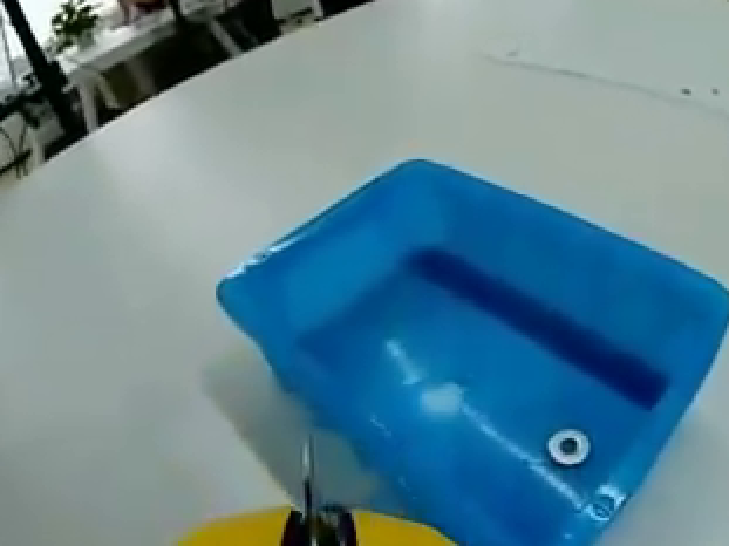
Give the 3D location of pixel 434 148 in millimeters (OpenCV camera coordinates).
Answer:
(54, -92, 361)

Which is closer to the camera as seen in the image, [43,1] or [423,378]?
[423,378]

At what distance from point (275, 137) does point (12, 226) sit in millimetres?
328

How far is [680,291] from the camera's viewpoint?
149 millimetres

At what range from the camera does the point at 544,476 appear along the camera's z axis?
6.23 inches

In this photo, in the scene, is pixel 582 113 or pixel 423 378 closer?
pixel 423 378

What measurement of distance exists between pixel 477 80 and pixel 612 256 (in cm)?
33.2

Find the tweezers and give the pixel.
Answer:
(310, 514)

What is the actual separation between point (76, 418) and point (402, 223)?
20.2cm

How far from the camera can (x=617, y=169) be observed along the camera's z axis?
29.3 centimetres

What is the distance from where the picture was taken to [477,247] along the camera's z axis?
23.1cm

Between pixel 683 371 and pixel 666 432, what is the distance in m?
0.024

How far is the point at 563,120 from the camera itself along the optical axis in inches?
14.01

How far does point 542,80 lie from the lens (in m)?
0.425

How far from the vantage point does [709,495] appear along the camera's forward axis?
5.34 inches

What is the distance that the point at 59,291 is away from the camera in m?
0.325

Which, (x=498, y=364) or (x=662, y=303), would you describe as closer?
(x=662, y=303)

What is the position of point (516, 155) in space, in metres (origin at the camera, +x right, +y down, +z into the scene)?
(0.107, -0.081, 0.329)
